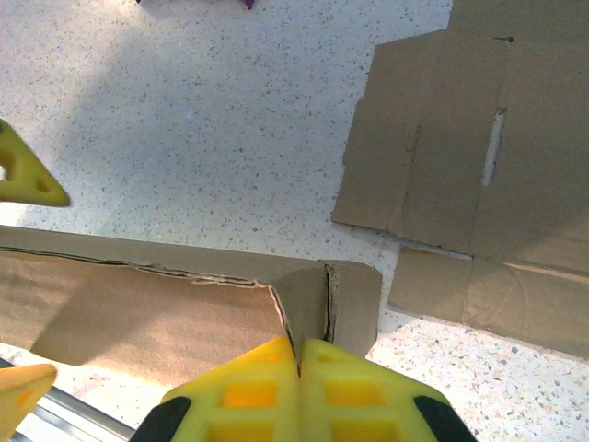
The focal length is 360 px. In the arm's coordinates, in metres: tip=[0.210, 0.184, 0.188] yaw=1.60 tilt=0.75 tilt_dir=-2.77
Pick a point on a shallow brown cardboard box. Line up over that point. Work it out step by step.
Shallow brown cardboard box: at (160, 313)
Where the gripper would land: (374, 329)
Gap right in the image ≈ -0.049 m
Gap up in the image ≈ 0.012 m
Image right, in the arm's axes = (cos(yaw), sin(yaw)) = (cos(1.60), sin(1.60)) = (-0.029, 1.000)
Image up, in the arm's axes = (-sin(yaw), cos(yaw)) = (-1.000, -0.029)
Move = gap right * image right + gap up * image up = -0.049 * (-0.029, 1.000) + 0.012 * (-1.000, -0.029) = (-0.011, -0.049) m
New position = tip + move = (0.210, 0.184) + (-0.011, -0.049) = (0.199, 0.135) m
Length of the move = sqrt((-0.011)^2 + (-0.049)^2) = 0.050 m
Lined up before moving (within 0.02 m)? 0.050 >= 0.02, so no
